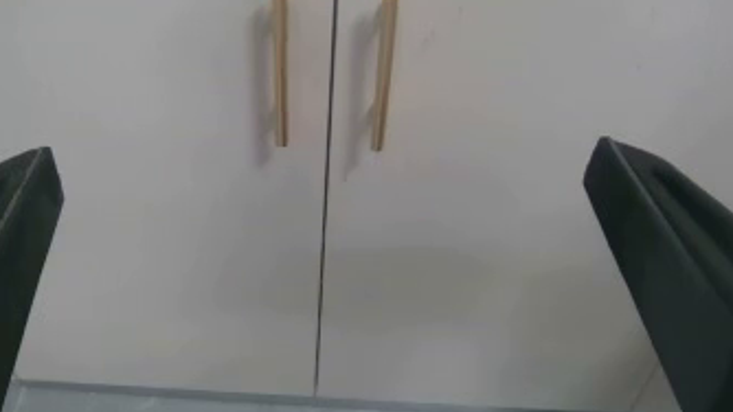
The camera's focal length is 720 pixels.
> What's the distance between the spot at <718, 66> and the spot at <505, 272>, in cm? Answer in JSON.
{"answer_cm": 28.1}
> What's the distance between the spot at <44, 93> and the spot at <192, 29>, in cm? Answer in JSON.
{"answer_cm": 14.6}
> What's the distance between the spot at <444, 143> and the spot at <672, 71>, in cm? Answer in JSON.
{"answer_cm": 18.5}
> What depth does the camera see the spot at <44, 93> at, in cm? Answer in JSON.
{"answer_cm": 57.1}
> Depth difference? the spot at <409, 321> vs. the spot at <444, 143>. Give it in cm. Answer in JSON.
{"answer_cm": 18.8}
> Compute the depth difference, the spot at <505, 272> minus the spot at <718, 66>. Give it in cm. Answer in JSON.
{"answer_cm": 17.3}
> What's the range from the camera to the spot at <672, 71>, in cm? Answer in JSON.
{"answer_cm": 59.5}
